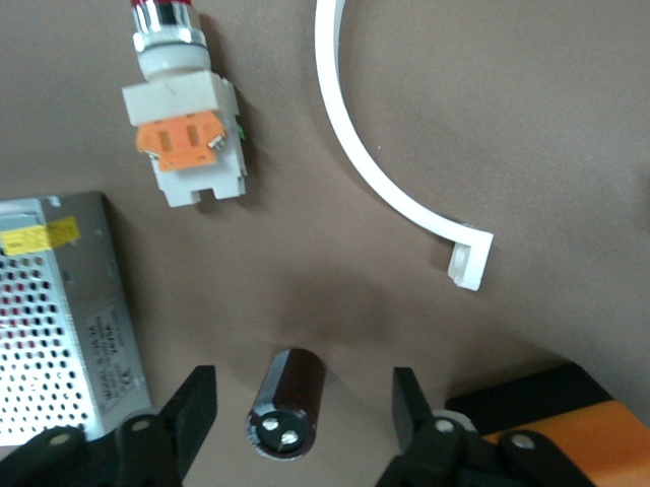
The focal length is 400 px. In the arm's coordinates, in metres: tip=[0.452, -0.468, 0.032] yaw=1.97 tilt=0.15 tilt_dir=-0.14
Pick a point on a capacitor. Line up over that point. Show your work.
Capacitor: at (282, 416)
Where the gripper would land: (304, 392)
Error right in the image ≈ -0.007 m
Error up in the image ≈ -0.005 m
Image right, in the arm's axes = (cos(yaw), sin(yaw)) = (cos(1.97), sin(1.97)) = (-0.389, 0.921)
Image up, in the arm's axes = (-sin(yaw), cos(yaw)) = (-0.921, -0.389)
Move = error right · image right + error up · image up = -0.007 · (-0.389, 0.921) + (-0.005) · (-0.921, -0.389) = (0.007, -0.005) m
Goal = tip + move = (0.452, -0.468) + (0.007, -0.005) = (0.459, -0.473) m
Length of the move = √(0.007² + (-0.005)²) = 0.009 m
Already lined up (within 0.02 m)? 0.009 < 0.02, so yes
